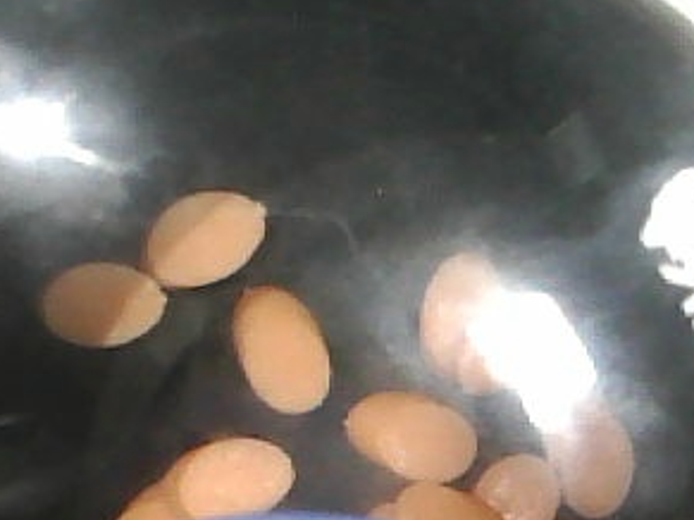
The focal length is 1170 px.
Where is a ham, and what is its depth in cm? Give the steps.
Location: (280, 344)
Endpoints: (265, 287), (297, 414)
Apparent span = sqrt((297 - 265)^2 + (414 - 287)^2) = 131 px
Physical span: about 2.7 cm
Depth = focal length * physical span / apparent span = 1170 * 2.7 / 131 = 24.1 cm
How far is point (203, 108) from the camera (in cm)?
21.2
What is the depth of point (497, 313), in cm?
22.4
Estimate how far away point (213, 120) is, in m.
0.21
